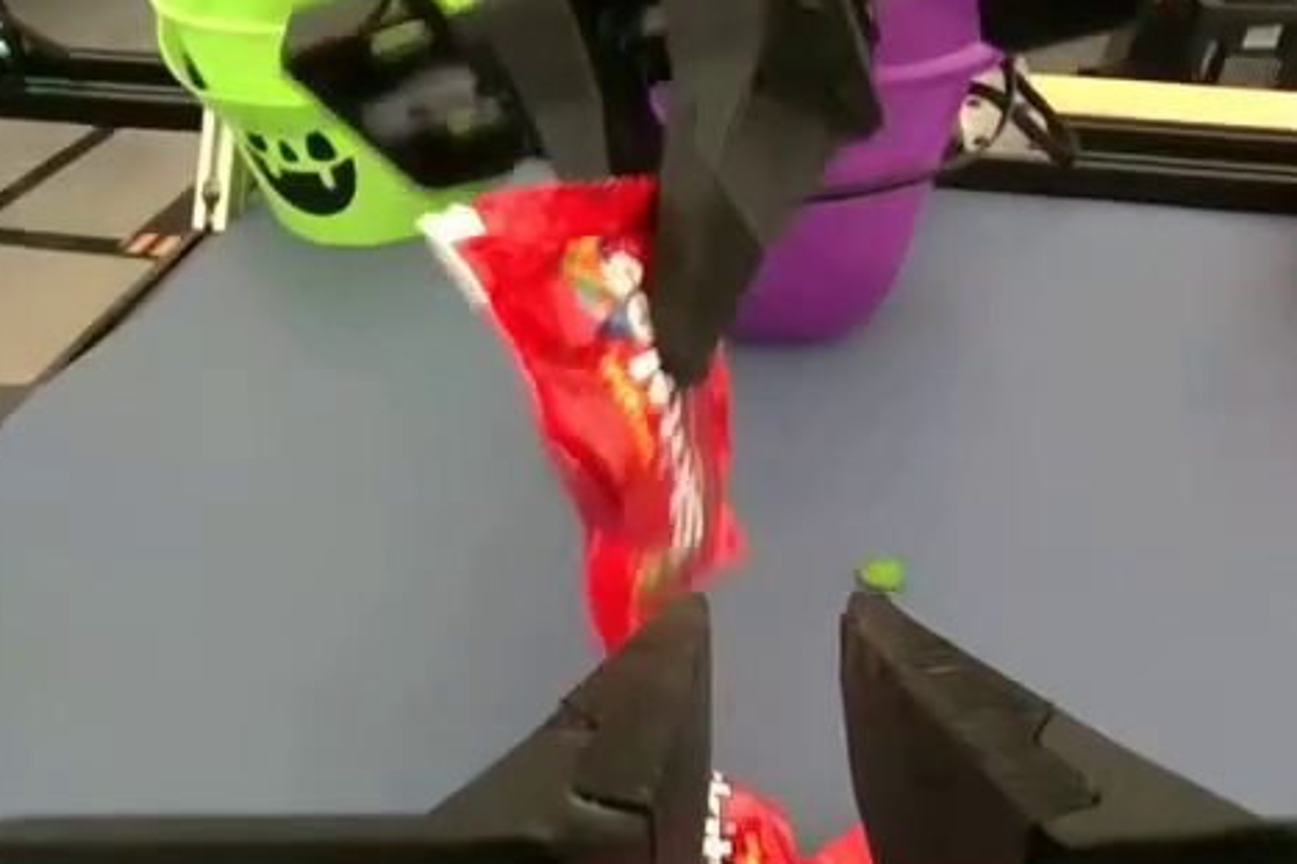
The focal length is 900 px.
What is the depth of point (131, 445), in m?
0.355
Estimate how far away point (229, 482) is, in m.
0.343
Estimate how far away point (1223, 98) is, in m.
0.599
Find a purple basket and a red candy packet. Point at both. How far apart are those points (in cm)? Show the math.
Purple basket: pixel (823, 279), depth ≈ 36.9 cm
Red candy packet: pixel (545, 251), depth ≈ 13.7 cm
Difference in the image plane ≈ 8.8 cm
Depth difference = 36.9 - 13.7 = 23.2 cm
Total distance = √(difference in the image plane² + depth difference²) = √(8.8² + 23.2²) = 24.8 cm
